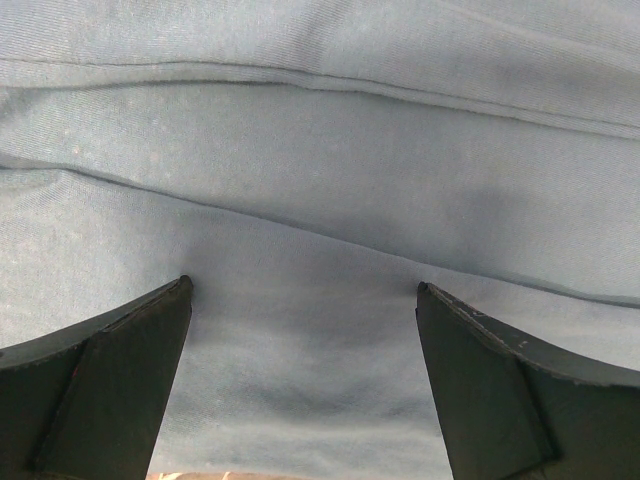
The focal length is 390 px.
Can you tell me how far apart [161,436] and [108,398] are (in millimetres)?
97

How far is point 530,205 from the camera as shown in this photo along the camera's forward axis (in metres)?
0.15

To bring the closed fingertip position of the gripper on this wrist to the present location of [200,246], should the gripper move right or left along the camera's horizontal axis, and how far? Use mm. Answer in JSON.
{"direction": "left", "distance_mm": 39}

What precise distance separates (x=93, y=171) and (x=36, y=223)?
2.9 cm

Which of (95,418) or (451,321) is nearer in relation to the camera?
(95,418)

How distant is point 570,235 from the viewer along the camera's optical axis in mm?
159

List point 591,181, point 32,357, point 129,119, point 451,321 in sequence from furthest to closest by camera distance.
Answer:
point 591,181 → point 129,119 → point 451,321 → point 32,357

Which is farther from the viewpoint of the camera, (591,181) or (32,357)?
(591,181)

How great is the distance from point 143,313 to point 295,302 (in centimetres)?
6.4

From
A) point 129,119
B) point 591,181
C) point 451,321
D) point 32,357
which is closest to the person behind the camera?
point 32,357

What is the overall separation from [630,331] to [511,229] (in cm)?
8.4

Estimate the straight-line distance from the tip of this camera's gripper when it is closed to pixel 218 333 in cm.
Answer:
4.3

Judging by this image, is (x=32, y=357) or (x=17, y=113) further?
(x=17, y=113)

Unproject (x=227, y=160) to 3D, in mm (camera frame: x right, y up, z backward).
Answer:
(-32, 29, -138)

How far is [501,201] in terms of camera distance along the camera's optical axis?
151mm

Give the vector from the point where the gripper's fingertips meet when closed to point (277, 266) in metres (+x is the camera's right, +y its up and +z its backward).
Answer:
(-0.010, 0.008, -0.004)

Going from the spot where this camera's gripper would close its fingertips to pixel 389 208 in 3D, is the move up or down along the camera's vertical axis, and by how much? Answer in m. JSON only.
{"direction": "up", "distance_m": 0.031}

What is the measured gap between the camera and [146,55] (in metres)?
0.12

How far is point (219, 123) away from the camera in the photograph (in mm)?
133

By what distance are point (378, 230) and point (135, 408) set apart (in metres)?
0.10

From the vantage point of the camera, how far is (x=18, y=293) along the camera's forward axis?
14.8 centimetres

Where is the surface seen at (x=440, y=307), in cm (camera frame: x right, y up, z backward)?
(3.7, -2.0, -12.0)

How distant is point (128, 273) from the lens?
0.490 ft

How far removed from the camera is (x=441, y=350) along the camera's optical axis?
0.387 feet

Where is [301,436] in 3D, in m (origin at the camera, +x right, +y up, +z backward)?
(-0.008, -0.091, -0.182)

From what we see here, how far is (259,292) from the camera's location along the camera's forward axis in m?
0.16
